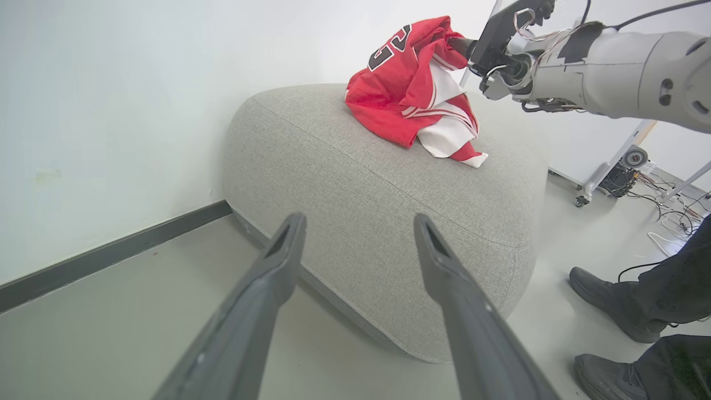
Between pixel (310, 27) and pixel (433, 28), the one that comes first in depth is pixel (433, 28).
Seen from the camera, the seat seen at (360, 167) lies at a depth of 15 in.
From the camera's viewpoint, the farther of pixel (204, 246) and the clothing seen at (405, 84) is pixel (204, 246).
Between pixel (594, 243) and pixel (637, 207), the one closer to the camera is pixel (594, 243).
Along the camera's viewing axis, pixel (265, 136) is 18 in out.
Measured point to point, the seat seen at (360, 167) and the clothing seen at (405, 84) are 6 in apart.
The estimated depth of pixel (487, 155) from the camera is 18 in.
